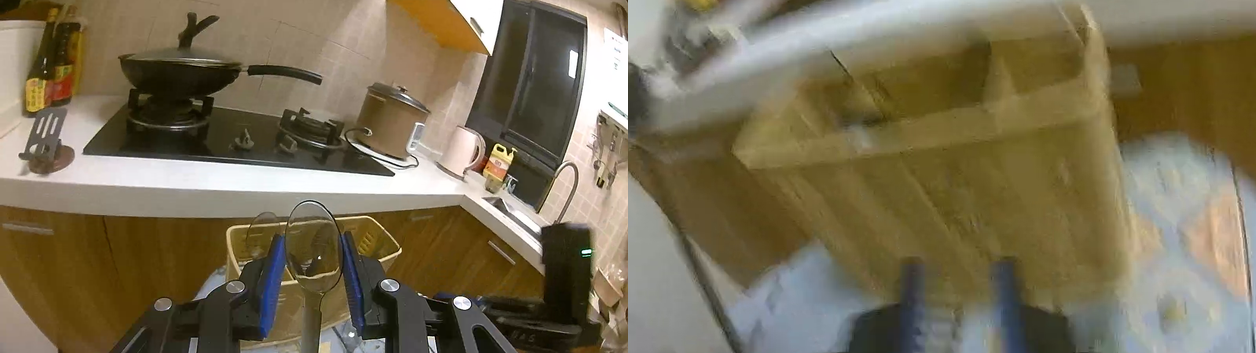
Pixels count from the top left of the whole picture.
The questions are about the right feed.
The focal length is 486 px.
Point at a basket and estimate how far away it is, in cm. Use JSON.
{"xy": [963, 152], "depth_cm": 19.5}
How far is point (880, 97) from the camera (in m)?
0.27
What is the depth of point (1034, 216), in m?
0.22
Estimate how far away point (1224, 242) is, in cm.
25.5
